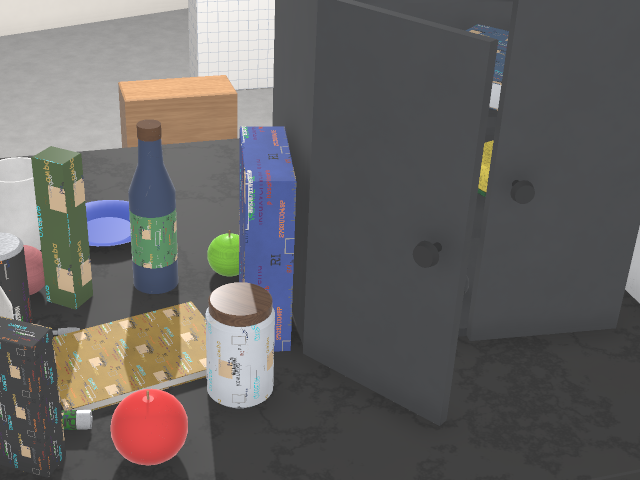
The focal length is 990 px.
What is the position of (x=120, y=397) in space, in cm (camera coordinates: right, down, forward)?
(-22.5, 17.8, 111.9)

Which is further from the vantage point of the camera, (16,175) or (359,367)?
(16,175)

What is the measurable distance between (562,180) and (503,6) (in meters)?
0.31

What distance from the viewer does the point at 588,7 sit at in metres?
1.05

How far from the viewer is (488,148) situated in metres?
1.29

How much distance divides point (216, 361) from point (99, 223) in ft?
1.51

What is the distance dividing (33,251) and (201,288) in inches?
8.78

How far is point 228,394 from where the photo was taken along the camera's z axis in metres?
1.10

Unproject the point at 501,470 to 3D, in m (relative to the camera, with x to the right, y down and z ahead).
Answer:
(0.192, 0.244, 1.050)

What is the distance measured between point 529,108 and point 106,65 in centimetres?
320.4

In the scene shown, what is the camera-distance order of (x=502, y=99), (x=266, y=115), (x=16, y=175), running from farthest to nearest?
(x=266, y=115) > (x=16, y=175) > (x=502, y=99)

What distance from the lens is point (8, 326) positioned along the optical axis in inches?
37.71

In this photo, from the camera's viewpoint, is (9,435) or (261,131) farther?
(261,131)

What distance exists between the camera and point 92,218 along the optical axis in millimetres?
1479

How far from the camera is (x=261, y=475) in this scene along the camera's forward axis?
1.03m

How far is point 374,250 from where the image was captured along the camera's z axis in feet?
3.51

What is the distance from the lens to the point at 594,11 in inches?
41.64

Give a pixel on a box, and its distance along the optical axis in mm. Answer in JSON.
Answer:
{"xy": [63, 226], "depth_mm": 1218}
